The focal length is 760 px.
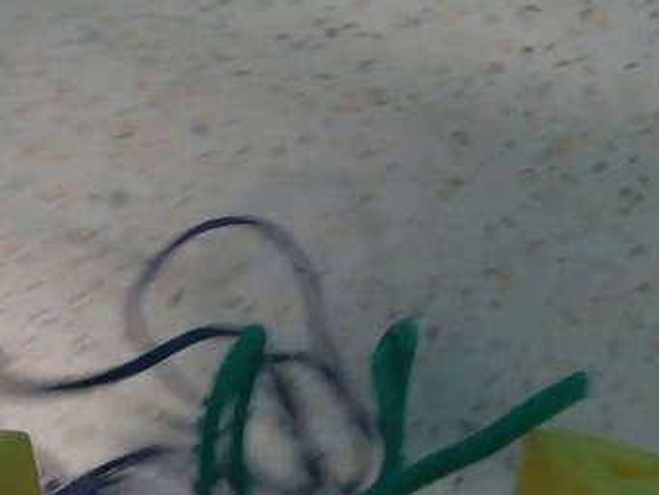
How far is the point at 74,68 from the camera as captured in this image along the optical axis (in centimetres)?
18.9

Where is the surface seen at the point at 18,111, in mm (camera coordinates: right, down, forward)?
(-81, -35, 189)

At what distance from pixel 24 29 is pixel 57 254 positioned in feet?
0.204

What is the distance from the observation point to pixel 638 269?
173 mm

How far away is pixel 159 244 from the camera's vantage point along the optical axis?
0.181 meters

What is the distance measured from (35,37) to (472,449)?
0.148m

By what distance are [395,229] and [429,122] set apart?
0.088ft

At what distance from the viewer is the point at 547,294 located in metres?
0.173

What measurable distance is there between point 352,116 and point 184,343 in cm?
6.7

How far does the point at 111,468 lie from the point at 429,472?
2.82 inches

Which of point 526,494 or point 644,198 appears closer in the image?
point 526,494

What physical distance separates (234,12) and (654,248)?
0.373ft

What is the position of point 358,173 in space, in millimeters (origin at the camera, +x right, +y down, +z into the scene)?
(7, -18, 180)

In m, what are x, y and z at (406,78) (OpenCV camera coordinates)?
(0.019, -0.041, 0.183)

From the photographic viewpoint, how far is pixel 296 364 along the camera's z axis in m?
0.175

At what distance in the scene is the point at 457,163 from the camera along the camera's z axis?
0.587 feet

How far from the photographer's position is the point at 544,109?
179mm

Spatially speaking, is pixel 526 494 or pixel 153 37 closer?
pixel 526 494

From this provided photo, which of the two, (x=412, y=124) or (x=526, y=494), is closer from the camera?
(x=526, y=494)

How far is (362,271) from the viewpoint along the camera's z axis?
177mm

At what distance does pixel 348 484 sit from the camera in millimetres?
170
